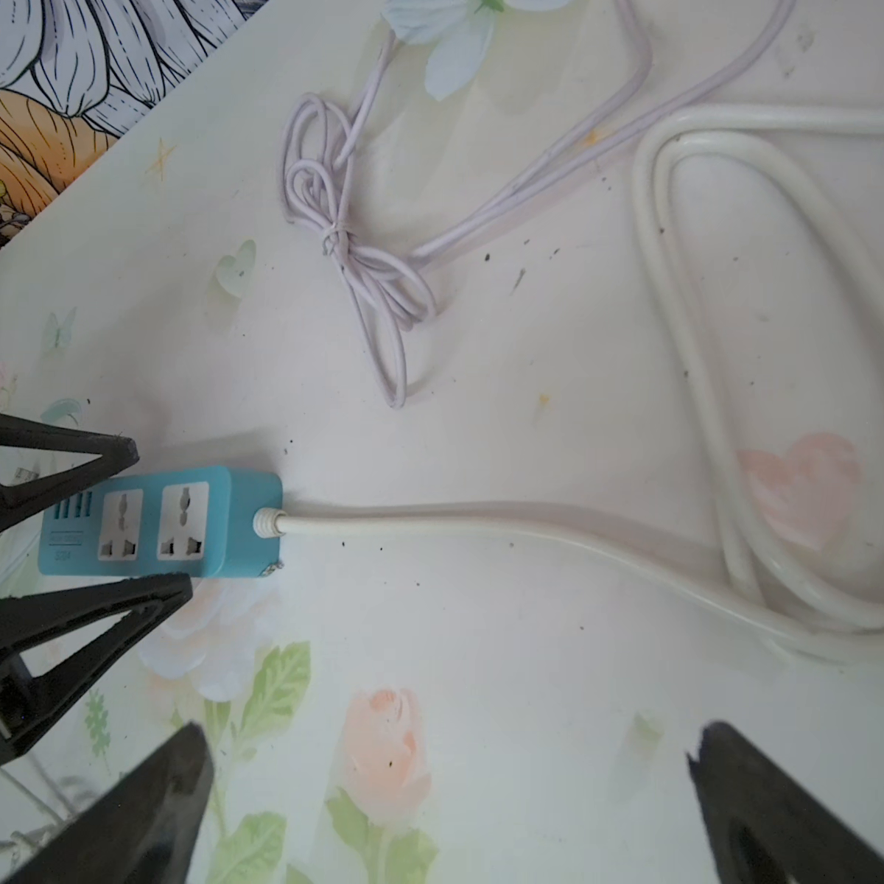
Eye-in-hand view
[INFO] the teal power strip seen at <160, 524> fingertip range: 205 millimeters.
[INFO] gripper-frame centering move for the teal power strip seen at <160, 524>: Left 144 millimeters / down 45 millimeters.
